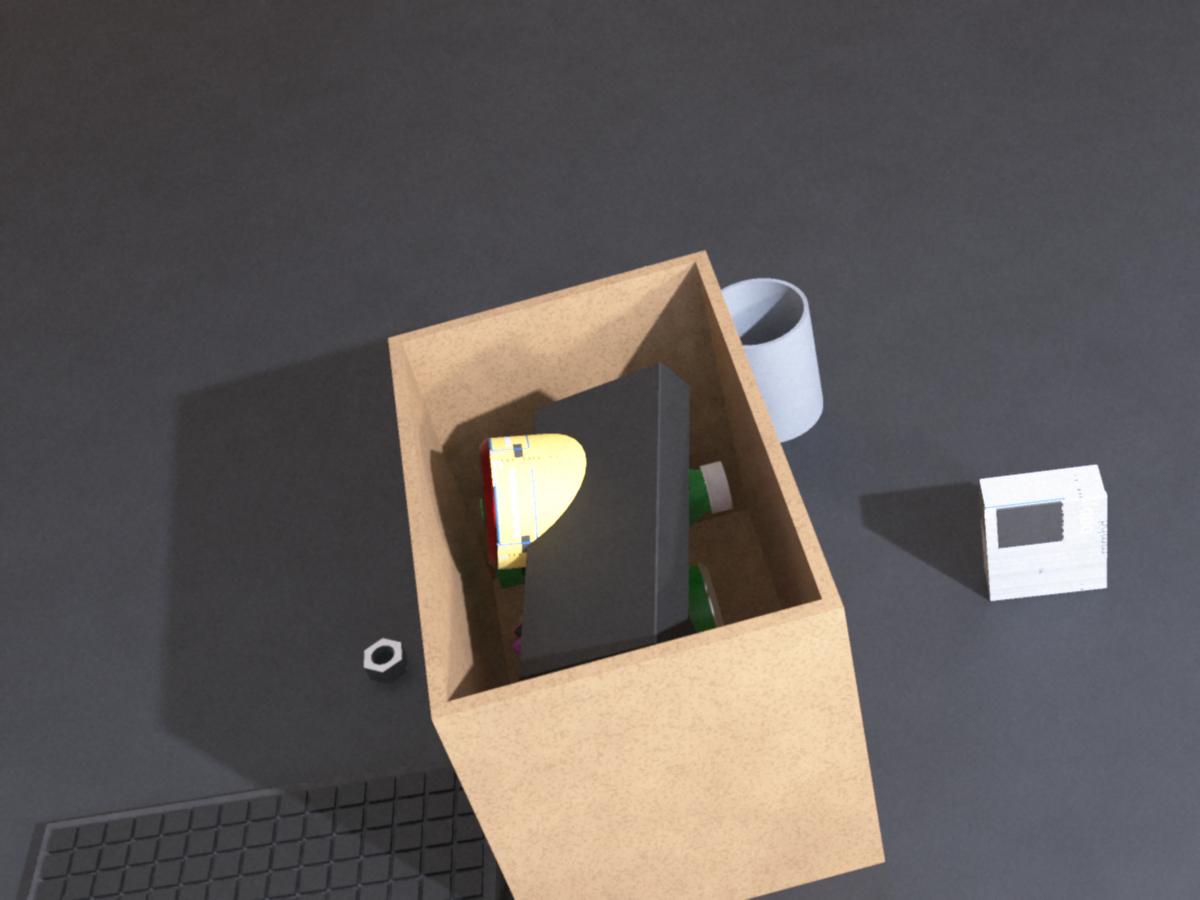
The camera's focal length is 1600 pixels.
What depth does the camera see the box at (x=1044, y=532) at, in m? Use a full sentence.
From the lens, the box at (x=1044, y=532) is about 0.967 m away.

How far does the nut at (x=382, y=654) lie from the point of view of this shot, in m? Tell me briefly.
The scene depth at the nut at (x=382, y=654) is 1.080 m.

Of the two, the surface at (x=694, y=389) and the surface at (x=423, y=7), which is closest to the camera? Use a full sentence.
Between the surface at (x=694, y=389) and the surface at (x=423, y=7), the lens is nearest to the surface at (x=694, y=389).

The surface at (x=96, y=887) is less than 0.7 m from camera, true? True or false?
False.

Would you say the surface at (x=1163, y=683) sits under 0.4 m away from the camera? True or false?
False.

At what distance from the camera does the surface at (x=1006, y=606) appear, in m? Use a full sentence.
From the viewpoint of this photo, the surface at (x=1006, y=606) is 1.006 m away.

